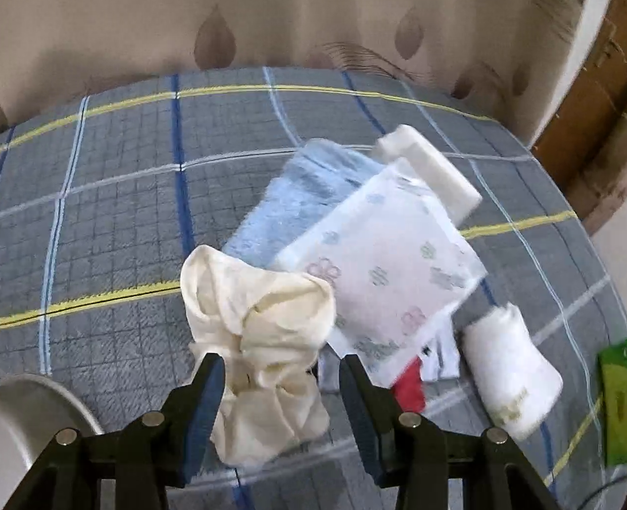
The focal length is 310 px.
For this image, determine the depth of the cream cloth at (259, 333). around 0.107 m
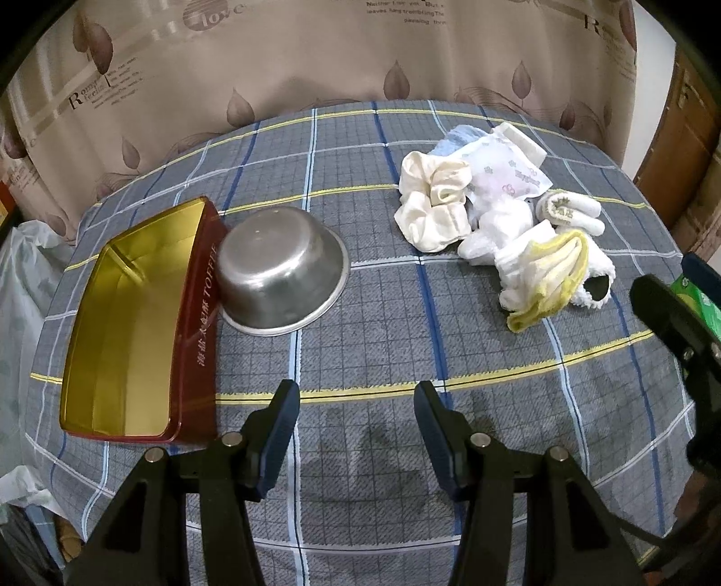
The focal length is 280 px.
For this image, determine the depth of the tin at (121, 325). around 0.228 m
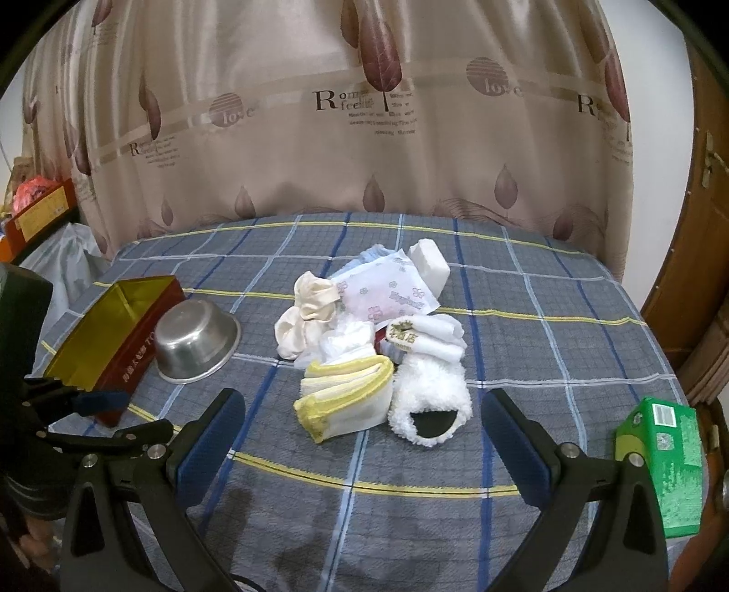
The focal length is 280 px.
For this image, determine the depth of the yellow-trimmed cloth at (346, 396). around 0.174 m
